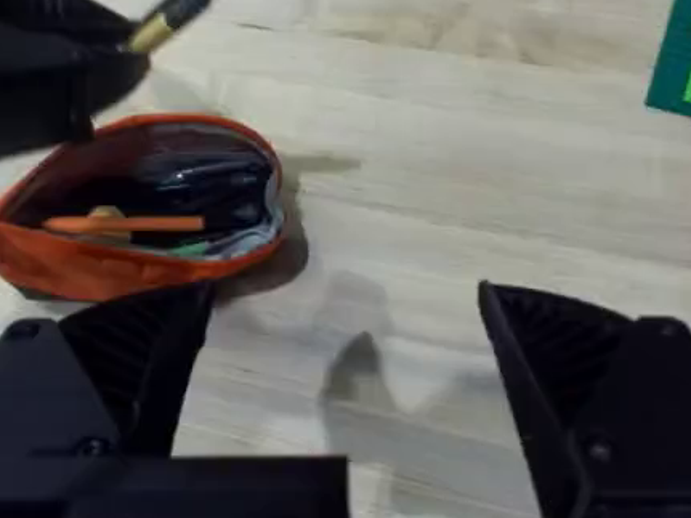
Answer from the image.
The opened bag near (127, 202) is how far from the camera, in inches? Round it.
The depth is 17 in.
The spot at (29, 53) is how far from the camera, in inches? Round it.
The depth is 8 in.
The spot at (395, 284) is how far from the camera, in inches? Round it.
The depth is 17 in.
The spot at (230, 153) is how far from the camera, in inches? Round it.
The depth is 16 in.
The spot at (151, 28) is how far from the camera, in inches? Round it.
The depth is 10 in.
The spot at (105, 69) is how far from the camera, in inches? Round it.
The depth is 9 in.
